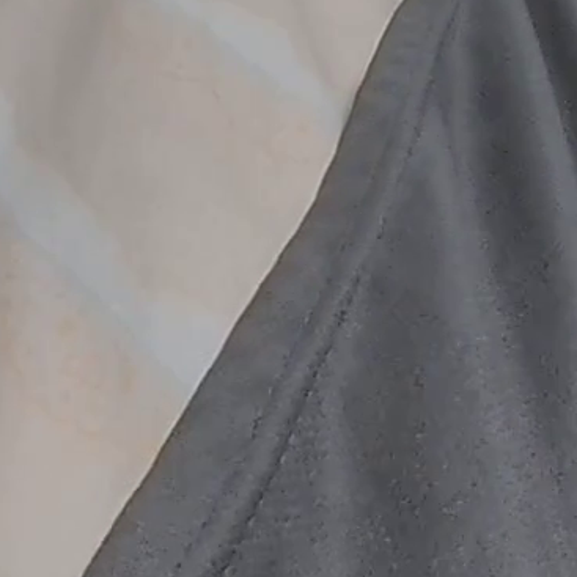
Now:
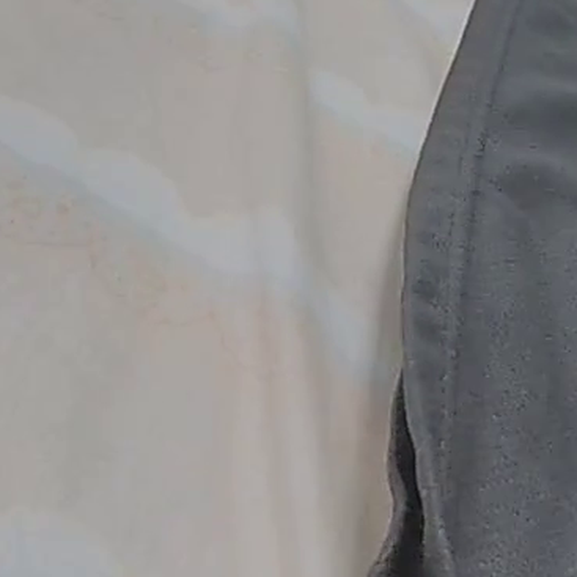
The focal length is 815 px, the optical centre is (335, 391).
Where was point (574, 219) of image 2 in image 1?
[415, 168]
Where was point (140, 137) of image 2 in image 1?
out of view
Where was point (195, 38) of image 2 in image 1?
out of view
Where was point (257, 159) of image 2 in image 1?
[11, 23]
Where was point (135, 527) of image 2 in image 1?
out of view
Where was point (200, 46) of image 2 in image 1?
out of view
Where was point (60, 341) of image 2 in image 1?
out of view
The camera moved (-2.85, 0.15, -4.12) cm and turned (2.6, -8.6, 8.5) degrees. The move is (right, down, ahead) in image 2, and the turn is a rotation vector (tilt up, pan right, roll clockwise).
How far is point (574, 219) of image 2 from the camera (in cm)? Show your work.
Same point in image 1: (415, 168)
Lens distortion: too large to triangulate
Depth ≈ 21.9 cm
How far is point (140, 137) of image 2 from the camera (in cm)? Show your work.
Same point in image 1: out of view, so can't triangulate
Depth ≈ 17.9 cm
